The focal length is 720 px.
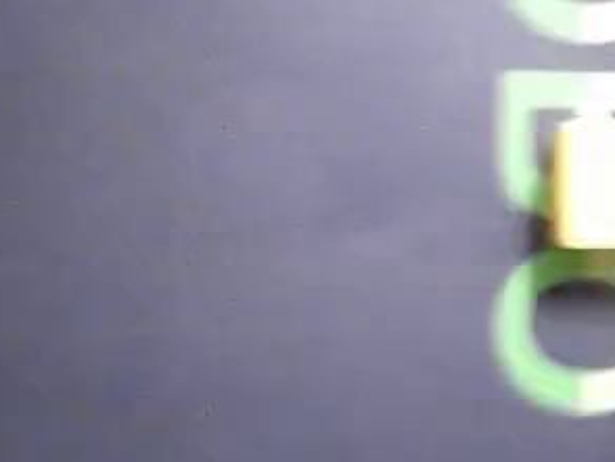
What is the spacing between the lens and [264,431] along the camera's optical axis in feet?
0.584

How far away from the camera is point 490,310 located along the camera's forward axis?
0.550ft

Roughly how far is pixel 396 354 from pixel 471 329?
1.9 centimetres

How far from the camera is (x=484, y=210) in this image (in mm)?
166

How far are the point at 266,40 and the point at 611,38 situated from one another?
0.081 meters

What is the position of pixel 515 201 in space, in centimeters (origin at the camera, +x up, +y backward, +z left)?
(0.7, -16.5, -4.8)

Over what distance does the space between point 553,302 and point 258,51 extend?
91 mm

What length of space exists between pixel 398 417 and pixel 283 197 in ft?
0.193

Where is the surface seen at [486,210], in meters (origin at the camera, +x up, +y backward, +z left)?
(0.005, -0.166, -0.042)

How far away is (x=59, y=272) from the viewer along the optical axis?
0.604 feet

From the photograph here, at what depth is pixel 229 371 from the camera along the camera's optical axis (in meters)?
0.179

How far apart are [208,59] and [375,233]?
56 millimetres

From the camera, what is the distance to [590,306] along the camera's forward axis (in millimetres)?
163

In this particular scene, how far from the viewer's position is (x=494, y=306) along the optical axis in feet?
0.549

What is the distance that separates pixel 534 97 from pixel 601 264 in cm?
4.2

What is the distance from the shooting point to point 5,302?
7.36 inches

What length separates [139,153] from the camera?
0.588ft

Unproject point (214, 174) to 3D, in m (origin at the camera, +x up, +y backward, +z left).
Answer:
(0.013, -0.176, 0.021)
